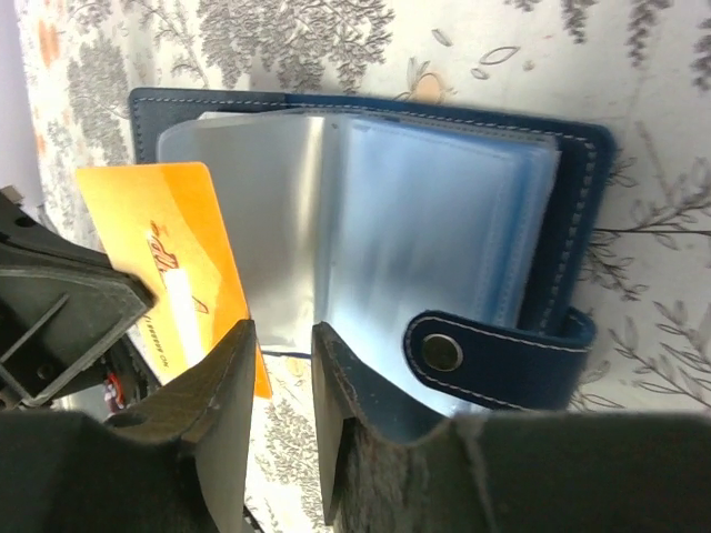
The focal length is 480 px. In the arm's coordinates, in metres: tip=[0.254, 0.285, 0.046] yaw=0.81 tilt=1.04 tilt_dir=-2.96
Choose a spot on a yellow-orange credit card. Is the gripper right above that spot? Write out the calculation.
Yellow-orange credit card: at (151, 202)
Spot straight below the gripper: (364, 304)
Error right in the image: about -0.027 m
Error up in the image: about 0.040 m
Image right, in the arm's axes = (cos(yaw), sin(yaw)) = (cos(0.81), sin(0.81)) = (0.689, 0.724)
Image up, in the arm's axes = (-sin(yaw), cos(yaw)) = (-0.724, 0.689)
Move = error right * image right + error up * image up = -0.027 * (0.689, 0.724) + 0.040 * (-0.724, 0.689) = (-0.048, 0.008) m
Goal = tip + move = (0.254, 0.285) + (-0.048, 0.008) = (0.206, 0.293) m
Distance to move = sqrt((-0.048)^2 + 0.008^2) = 0.049 m
Lined up (within 0.02 m)? 0.049 >= 0.02, so no
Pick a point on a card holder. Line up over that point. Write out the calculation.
Card holder: at (501, 366)
Spot straight below the gripper: (364, 304)
Error right in the image: about 0.058 m
Error up in the image: about 0.007 m, ignoring height (the point only appears below the landing spot because of the viewpoint)
Image right, in the arm's axes = (cos(yaw), sin(yaw)) = (cos(0.81), sin(0.81)) = (0.689, 0.724)
Image up, in the arm's axes = (-sin(yaw), cos(yaw)) = (-0.724, 0.689)
Move = error right * image right + error up * image up = 0.058 * (0.689, 0.724) + 0.007 * (-0.724, 0.689) = (0.035, 0.047) m
Goal = tip + move = (0.254, 0.285) + (0.035, 0.047) = (0.289, 0.332) m
Distance to move = sqrt(0.035^2 + 0.047^2) = 0.059 m
Lined up already (within 0.02 m)? 0.059 >= 0.02, so no
